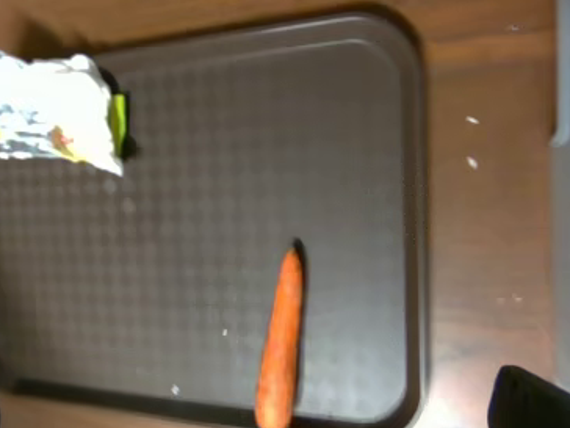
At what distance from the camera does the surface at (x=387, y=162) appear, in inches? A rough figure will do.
14in from the camera.
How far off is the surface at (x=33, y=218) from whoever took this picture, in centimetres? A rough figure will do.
Looks like 44cm.
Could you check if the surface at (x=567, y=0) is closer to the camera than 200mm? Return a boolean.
false
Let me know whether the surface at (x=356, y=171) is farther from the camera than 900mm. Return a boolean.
false
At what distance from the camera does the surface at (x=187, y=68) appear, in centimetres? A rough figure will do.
Somewhere near 39cm.
